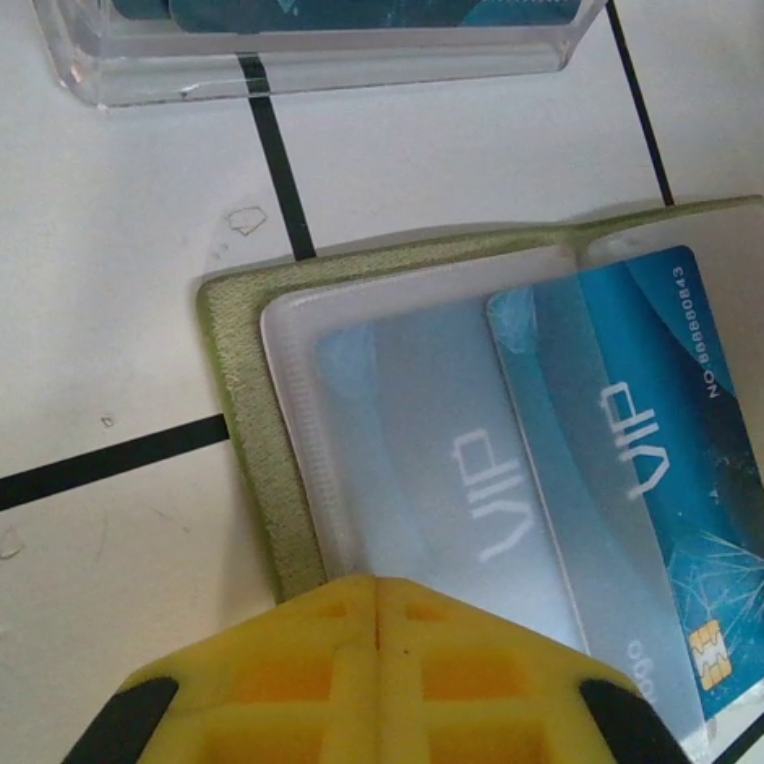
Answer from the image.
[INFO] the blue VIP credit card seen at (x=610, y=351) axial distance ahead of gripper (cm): 3.8
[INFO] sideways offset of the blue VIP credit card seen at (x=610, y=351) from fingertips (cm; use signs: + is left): -4.4
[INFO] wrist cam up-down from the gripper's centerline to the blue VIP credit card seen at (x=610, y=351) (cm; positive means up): 2.5
